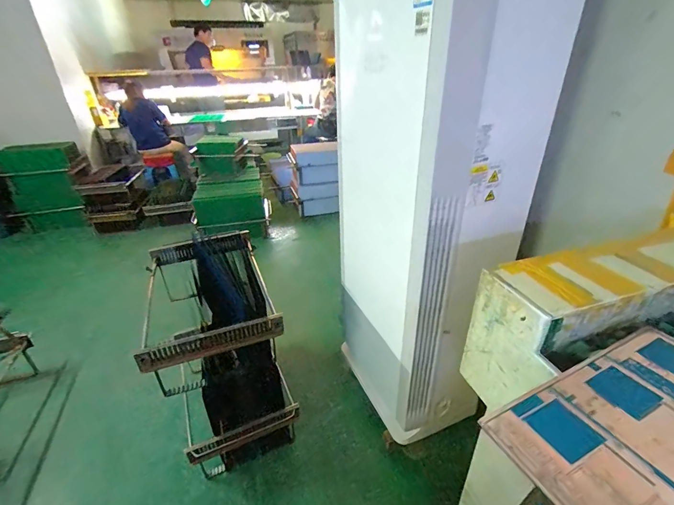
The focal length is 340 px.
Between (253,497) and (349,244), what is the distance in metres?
1.108

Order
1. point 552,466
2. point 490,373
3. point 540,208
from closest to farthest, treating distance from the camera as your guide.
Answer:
point 552,466 → point 490,373 → point 540,208

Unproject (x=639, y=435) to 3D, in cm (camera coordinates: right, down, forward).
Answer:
(35.2, 21.3, 40.1)

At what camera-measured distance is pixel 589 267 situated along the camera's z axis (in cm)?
62.1

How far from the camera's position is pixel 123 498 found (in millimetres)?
1315

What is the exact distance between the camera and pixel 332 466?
4.675ft

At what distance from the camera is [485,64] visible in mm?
745

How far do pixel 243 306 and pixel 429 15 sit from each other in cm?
141.5

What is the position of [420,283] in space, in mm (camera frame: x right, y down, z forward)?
(252, 95, 1038)

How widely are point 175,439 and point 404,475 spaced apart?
0.998 metres

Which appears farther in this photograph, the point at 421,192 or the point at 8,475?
the point at 8,475

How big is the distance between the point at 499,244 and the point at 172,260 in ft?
4.375

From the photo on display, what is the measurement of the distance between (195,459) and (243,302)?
696 mm

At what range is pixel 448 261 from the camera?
0.992 m

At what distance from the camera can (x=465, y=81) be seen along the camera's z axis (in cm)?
75.5

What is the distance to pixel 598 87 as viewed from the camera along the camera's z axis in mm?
947

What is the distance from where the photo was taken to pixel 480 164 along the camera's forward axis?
0.874m

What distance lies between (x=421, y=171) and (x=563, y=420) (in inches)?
24.33

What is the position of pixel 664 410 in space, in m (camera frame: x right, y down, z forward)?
(0.406, 0.196, 0.427)

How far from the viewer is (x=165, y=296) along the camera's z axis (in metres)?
1.608

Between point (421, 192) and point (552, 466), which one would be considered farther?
point (421, 192)

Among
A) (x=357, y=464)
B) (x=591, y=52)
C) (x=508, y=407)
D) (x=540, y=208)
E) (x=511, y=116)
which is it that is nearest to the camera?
(x=508, y=407)

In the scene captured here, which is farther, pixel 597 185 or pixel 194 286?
pixel 194 286
